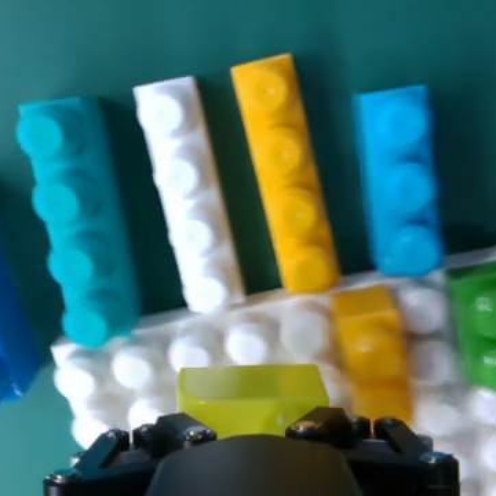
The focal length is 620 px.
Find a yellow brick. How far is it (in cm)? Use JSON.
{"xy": [266, 83], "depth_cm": 30.8}
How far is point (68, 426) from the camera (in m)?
0.397
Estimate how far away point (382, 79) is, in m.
0.344
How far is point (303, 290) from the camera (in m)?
0.335
